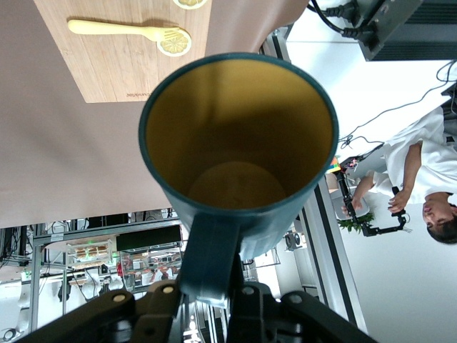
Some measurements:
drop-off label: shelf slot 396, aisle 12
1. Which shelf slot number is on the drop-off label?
The label gives shelf slot 396.
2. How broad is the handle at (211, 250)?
0.019 m.
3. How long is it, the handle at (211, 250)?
0.031 m.
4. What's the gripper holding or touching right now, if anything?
The gripper has its jaws at the handle of a dark teal mug with a yellow inside.
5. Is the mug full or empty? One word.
Empty
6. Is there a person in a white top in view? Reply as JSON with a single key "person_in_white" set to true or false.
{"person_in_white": true}
